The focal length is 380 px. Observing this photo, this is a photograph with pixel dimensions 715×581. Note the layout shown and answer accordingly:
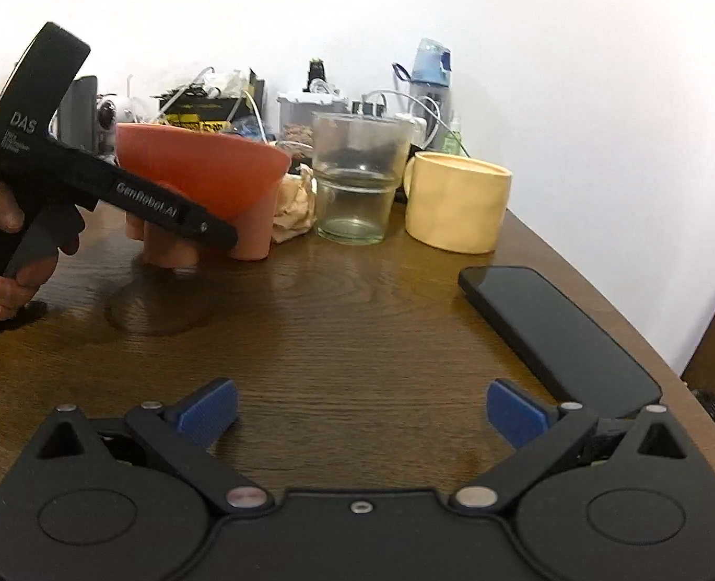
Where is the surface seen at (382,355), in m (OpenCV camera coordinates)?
(0.013, 0.035, 0.206)

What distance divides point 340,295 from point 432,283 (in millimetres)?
76

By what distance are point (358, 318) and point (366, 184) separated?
130mm

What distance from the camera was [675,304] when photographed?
950 mm

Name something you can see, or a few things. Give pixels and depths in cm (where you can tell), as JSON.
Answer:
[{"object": "yellow mug", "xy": [457, 201], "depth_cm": 32.7}, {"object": "bowl", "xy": [199, 165], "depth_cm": 20.2}, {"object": "crumpled beige tissue", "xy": [295, 204], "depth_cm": 31.8}, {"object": "black phone", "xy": [559, 327], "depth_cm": 23.0}, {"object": "clear glass", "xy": [358, 181]}, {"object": "wooden table", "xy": [335, 337], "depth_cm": 21.5}]

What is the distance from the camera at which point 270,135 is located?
2.130ft

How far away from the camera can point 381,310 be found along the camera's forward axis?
24.5 cm

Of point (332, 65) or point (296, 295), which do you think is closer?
point (296, 295)

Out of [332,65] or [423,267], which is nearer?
[423,267]

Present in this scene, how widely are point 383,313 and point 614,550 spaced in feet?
0.690

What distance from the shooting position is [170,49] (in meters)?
0.646

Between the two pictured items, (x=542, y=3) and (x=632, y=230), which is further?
(x=632, y=230)

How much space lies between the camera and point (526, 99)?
2.343ft

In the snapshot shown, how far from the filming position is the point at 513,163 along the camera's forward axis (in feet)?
2.564

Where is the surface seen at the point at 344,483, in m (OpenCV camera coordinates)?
(-0.005, 0.073, 0.132)

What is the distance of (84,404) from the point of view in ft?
0.458

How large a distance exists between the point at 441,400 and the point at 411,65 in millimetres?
747

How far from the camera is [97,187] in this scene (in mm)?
158
